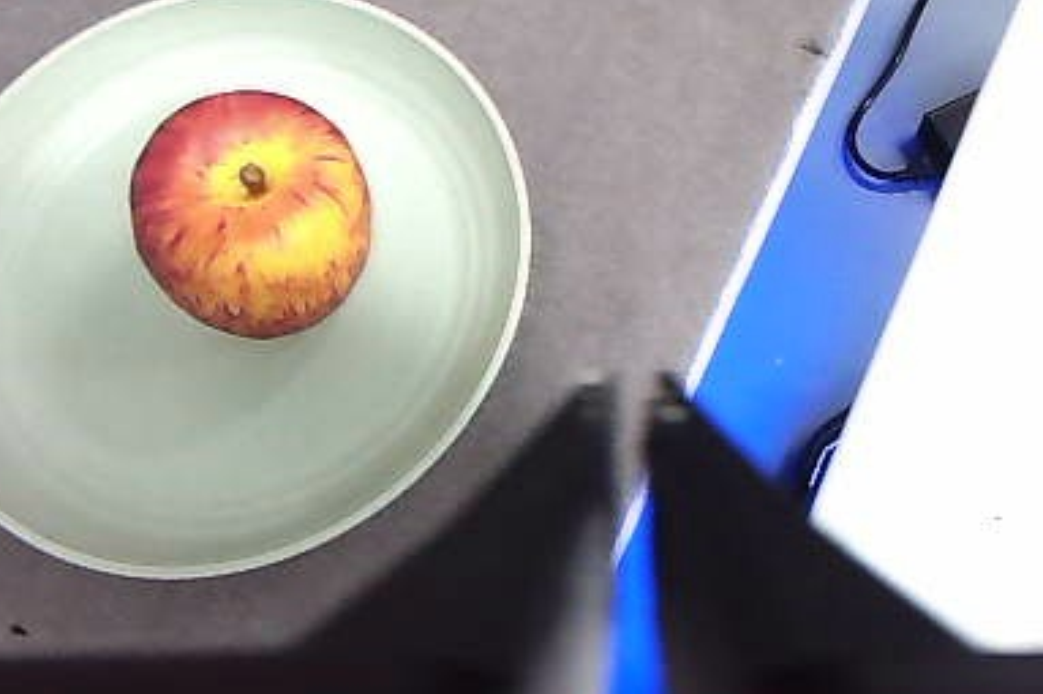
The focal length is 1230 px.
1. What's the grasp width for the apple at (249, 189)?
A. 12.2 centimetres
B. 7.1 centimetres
B.
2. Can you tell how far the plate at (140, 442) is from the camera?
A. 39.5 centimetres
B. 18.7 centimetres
A.
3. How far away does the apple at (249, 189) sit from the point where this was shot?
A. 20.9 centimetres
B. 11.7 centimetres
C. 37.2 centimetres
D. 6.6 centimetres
C.
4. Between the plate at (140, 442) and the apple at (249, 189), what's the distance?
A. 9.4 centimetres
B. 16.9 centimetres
A.
